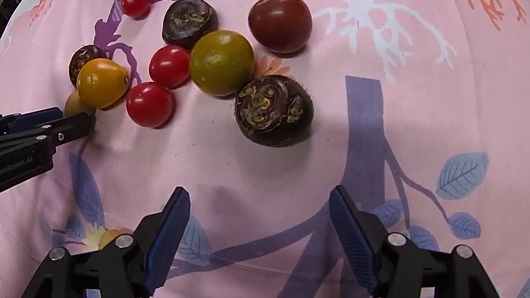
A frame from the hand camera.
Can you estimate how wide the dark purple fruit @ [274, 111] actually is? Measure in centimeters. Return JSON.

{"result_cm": 4.2}

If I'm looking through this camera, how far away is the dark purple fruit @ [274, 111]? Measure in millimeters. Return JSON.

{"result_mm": 130}

